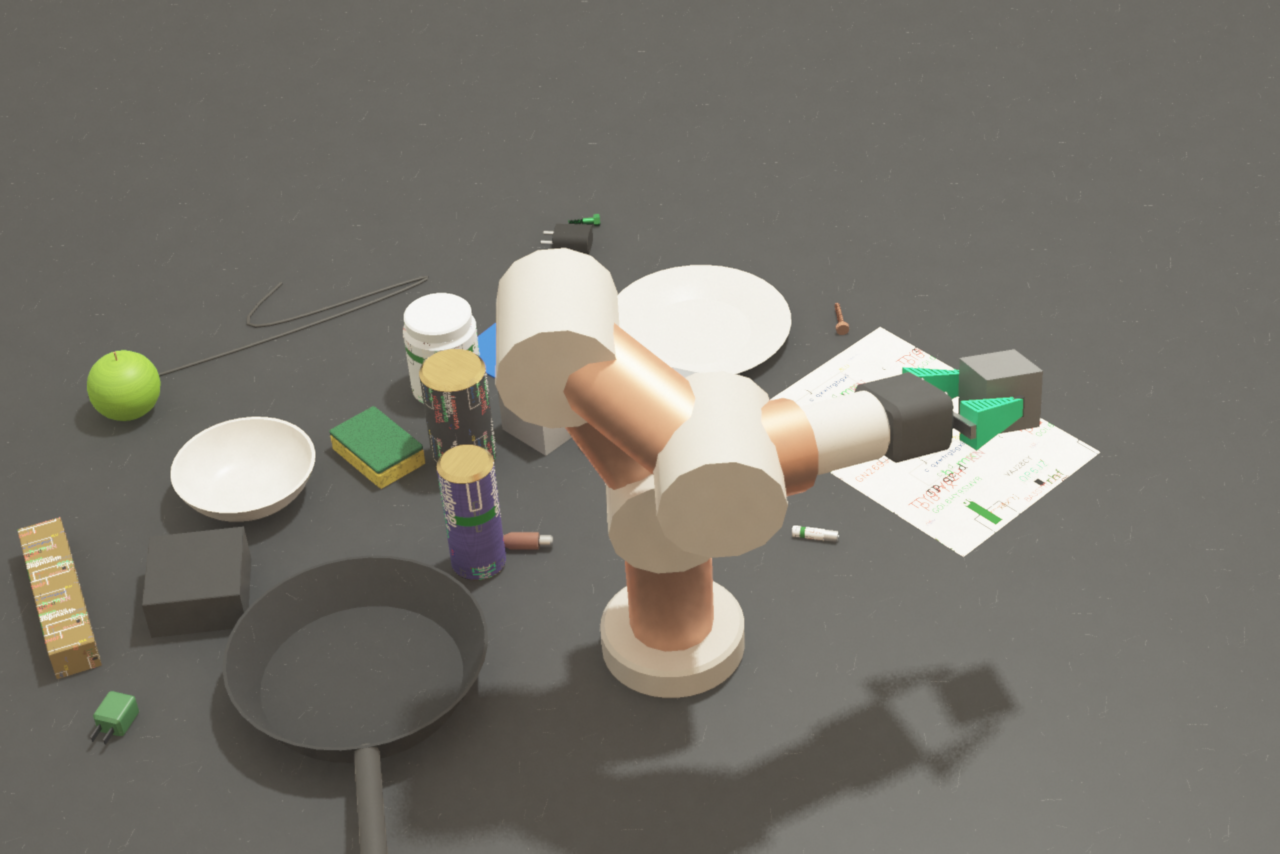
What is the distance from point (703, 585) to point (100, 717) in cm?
55.3

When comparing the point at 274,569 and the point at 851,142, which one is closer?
the point at 274,569

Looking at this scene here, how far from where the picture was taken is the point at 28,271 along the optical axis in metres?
2.422

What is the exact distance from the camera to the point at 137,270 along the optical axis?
241.3cm

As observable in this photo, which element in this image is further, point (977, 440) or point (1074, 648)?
point (1074, 648)

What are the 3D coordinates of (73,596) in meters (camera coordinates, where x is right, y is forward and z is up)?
(-0.535, 1.958, -0.160)

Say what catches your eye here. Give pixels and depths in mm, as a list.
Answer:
- battery [815, 533]: 2008 mm
- bowl [243, 468]: 2130 mm

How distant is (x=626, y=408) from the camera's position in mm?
1613

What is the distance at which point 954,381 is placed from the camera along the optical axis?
5.734ft

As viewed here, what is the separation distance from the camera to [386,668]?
1908mm

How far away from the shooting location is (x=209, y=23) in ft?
9.343

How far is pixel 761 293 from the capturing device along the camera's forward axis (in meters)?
2.295

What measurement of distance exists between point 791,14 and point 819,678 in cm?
120.1

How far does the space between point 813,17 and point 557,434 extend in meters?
0.914

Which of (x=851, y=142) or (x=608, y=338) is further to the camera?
(x=851, y=142)

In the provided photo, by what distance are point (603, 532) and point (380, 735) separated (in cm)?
32.2

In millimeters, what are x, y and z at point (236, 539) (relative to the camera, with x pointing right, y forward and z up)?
(-387, 1990, -108)

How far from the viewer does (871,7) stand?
2.790 m
